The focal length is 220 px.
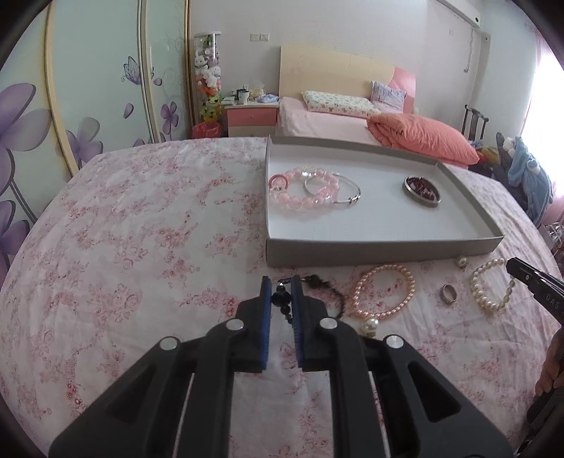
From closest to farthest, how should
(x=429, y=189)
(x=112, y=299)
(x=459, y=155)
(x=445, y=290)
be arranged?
(x=112, y=299) < (x=445, y=290) < (x=429, y=189) < (x=459, y=155)

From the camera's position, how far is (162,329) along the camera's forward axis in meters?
0.132

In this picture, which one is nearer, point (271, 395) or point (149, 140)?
point (271, 395)

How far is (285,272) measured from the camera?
0.582 feet

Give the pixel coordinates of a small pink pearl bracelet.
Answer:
(384, 292)

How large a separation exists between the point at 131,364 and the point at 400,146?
1.375m

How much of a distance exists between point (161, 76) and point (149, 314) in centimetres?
171.3

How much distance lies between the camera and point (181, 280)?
16.4 centimetres

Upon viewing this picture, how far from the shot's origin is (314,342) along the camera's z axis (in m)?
0.069

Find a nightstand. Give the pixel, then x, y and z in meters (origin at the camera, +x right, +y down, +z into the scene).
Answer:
(250, 118), at (-0.264, -0.971, 1.695)

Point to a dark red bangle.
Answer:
(421, 190)

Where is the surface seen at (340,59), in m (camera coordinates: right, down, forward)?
(0.568, -1.635, 1.547)

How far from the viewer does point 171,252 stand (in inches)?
7.21

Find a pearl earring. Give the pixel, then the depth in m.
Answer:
(461, 262), 0.183 m

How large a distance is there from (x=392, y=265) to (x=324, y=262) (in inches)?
2.75

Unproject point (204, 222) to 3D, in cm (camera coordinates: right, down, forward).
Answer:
(-7.8, -0.7, 21.3)

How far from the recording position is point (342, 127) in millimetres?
1331

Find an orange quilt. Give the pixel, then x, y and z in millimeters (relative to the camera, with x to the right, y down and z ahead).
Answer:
[420,139], at (774, -505, 950)

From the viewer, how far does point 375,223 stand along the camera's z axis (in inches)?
8.91

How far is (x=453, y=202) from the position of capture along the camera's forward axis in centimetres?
27.9

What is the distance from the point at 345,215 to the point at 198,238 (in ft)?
0.514

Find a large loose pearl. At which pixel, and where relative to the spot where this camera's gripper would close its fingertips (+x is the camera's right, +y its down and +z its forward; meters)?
(369, 326), offset (0.068, 0.039, 0.014)

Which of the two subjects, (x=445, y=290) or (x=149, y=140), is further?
(x=149, y=140)
